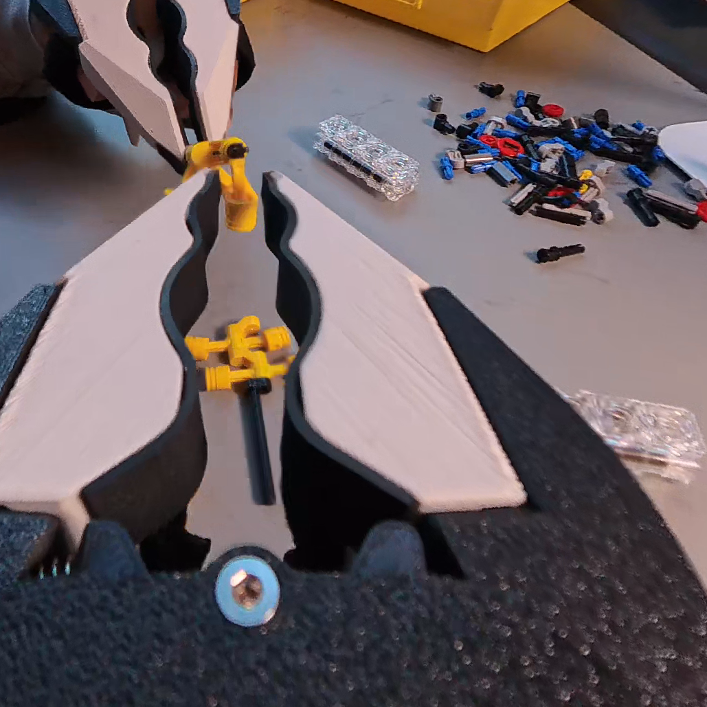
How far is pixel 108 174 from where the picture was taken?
0.972 feet

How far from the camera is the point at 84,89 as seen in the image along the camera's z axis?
210 mm

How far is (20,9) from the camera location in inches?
9.86

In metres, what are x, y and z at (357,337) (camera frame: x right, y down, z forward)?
(0.000, -0.003, 0.089)

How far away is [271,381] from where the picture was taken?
0.235 metres

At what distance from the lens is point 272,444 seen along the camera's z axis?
221 millimetres

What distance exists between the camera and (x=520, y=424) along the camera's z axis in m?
0.082

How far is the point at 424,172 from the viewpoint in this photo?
12.88 inches

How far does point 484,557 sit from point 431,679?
1.6 centimetres

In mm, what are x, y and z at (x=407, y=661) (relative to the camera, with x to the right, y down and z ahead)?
(4, 25, 56)

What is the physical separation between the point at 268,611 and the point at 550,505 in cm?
3.5

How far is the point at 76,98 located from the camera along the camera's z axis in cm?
21.3

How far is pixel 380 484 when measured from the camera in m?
0.072

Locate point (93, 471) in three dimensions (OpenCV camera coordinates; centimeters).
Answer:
(-3.1, 1.4, 6.6)
